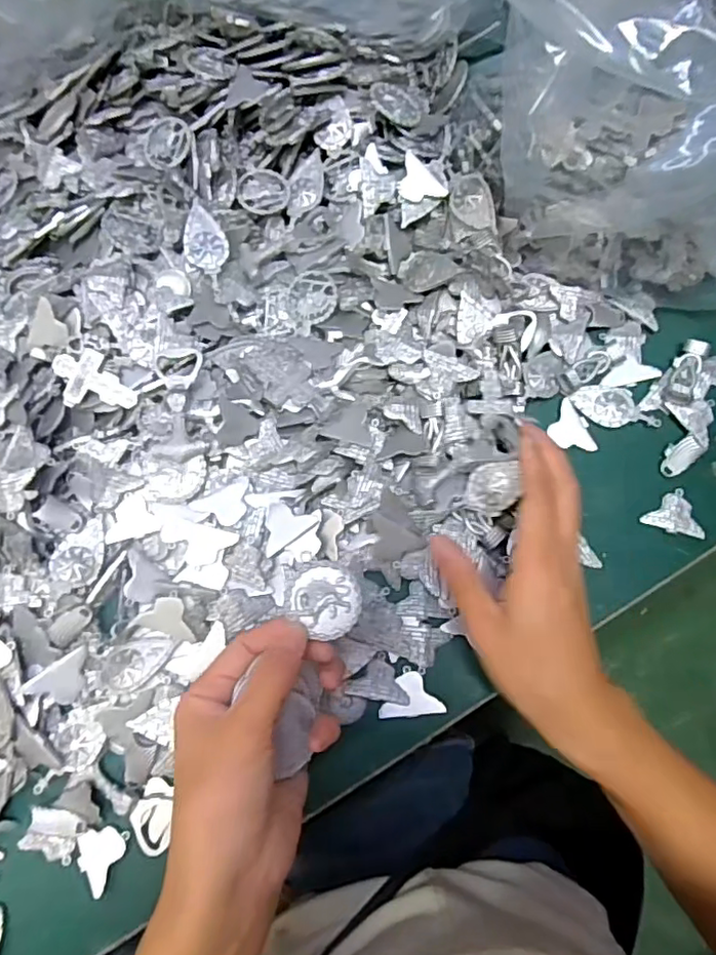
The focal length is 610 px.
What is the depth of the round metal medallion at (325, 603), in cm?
29.4
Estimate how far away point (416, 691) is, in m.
0.340
